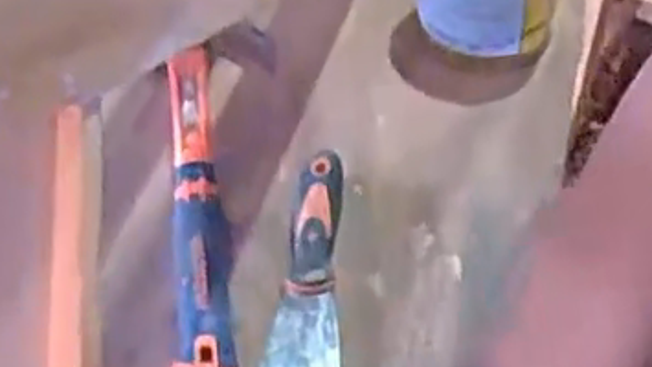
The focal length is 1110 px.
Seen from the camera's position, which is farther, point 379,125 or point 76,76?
point 379,125

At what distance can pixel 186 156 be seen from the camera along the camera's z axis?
2.499ft

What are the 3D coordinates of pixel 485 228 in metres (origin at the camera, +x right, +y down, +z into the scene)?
(0.105, 0.029, 0.722)

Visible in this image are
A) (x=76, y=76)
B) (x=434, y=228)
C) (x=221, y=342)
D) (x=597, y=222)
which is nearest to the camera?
(x=76, y=76)

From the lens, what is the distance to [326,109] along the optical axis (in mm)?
781

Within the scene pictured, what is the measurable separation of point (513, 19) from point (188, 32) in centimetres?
39.3

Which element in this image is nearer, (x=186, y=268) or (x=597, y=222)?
(x=597, y=222)

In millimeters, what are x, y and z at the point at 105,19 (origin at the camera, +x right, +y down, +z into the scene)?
(-73, -55, 373)

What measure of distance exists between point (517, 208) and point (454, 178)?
1.94 inches

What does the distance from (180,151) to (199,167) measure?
39mm

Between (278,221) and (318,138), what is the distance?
71 mm

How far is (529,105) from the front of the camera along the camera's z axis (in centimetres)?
78.4

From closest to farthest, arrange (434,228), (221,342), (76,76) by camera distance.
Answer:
(76,76), (221,342), (434,228)

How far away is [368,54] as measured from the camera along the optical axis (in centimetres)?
81.4

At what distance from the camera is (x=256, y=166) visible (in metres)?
0.76

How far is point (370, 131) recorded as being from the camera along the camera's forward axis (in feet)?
2.55

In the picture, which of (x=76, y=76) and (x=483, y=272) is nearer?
(x=76, y=76)

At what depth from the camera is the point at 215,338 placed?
0.66 metres

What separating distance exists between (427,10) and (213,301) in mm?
268

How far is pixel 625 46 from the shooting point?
187.9 centimetres

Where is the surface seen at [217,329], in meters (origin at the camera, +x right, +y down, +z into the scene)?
(-0.065, 0.087, 0.666)

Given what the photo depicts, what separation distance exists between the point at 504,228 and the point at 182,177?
0.702ft

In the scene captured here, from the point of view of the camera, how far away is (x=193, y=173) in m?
0.73
